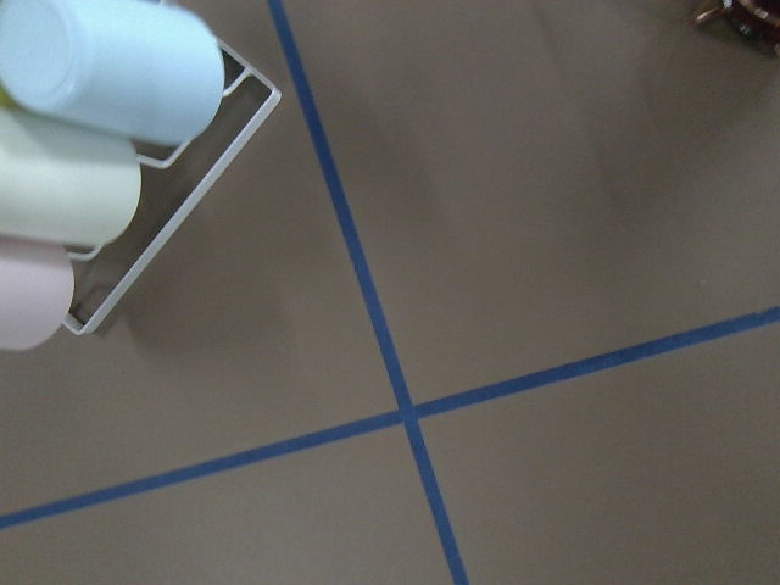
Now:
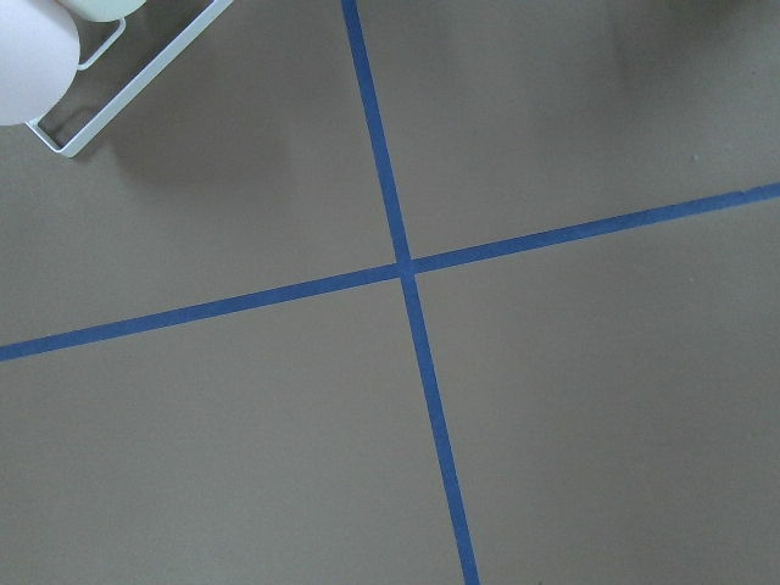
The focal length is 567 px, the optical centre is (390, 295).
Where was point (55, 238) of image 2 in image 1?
[84, 406]
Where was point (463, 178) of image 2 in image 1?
[458, 323]
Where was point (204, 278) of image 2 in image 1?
[218, 436]
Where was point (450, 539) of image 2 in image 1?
out of view
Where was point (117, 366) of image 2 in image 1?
[148, 521]
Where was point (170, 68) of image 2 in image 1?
[171, 241]
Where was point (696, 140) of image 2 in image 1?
[700, 264]
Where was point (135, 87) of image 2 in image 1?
[141, 263]
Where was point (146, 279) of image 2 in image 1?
[167, 440]
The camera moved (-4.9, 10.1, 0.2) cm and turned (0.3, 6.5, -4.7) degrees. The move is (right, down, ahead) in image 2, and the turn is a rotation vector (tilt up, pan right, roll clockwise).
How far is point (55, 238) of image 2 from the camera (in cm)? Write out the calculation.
Same point in image 1: (84, 406)
Lens distortion: small
With the camera's turn undone = (84, 406) rotated by (-0.3, -6.5, 4.7) degrees = (-14, 387)
Shift in y = 387 - 238 = 149 px
Pixels from centre = 387 - 295 = 92 px
Depth = (focal length × move down - pixels from centre × move ahead) / shift = (567 × 10.1 - 92 × 0.2) / 149 = (5726.7 - 18.4) / 149 = 5708.3 / 149 = 38.3 cm
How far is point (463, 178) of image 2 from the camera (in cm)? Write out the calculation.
Same point in image 1: (458, 323)
Lens distortion: small
With the camera's turn undone = (458, 323) rotated by (-0.3, -6.5, 4.7) degrees = (391, 329)
Shift in y = 329 - 178 = 151 px
Pixels from centre = 329 - 295 = 34 px
Depth = (focal length × move down - pixels from centre × move ahead) / shift = (567 × 10.1 - 34 × 0.2) / 151 = (5726.7 - 6.8) / 151 = 5719.9 / 151 = 37.9 cm
